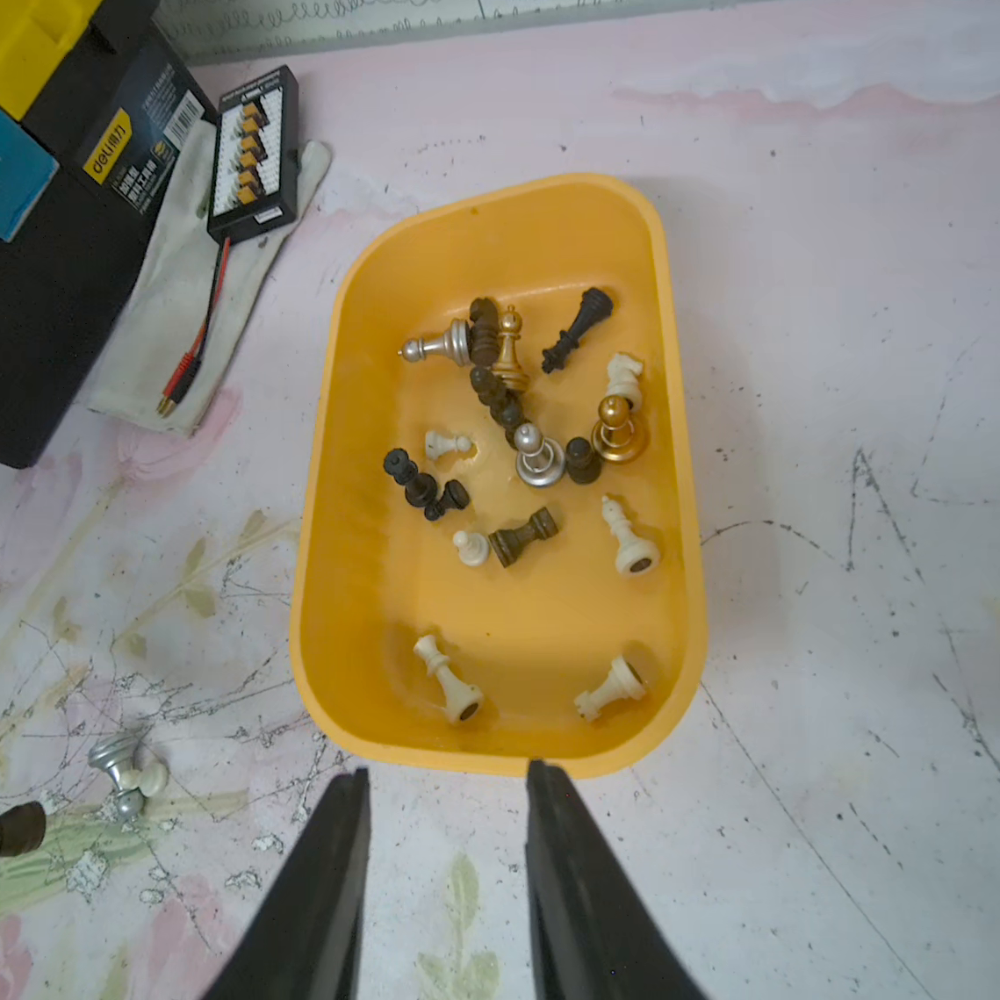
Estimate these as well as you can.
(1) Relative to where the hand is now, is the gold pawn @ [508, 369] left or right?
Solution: For the gold pawn @ [508, 369], it's right.
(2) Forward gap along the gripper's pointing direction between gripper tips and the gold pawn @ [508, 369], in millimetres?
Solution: Roughly 231mm ahead of the tips.
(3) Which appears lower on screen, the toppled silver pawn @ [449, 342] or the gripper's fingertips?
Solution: The gripper's fingertips are lower in the image.
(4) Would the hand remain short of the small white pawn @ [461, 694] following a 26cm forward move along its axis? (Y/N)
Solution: N
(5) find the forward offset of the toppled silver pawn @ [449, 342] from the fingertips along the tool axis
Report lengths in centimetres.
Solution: About 25.7cm along the axis.
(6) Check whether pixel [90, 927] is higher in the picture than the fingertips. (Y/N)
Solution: N.
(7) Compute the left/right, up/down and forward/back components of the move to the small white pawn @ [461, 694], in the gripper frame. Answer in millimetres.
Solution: You'd move 9mm right, 115mm down and 130mm forward.
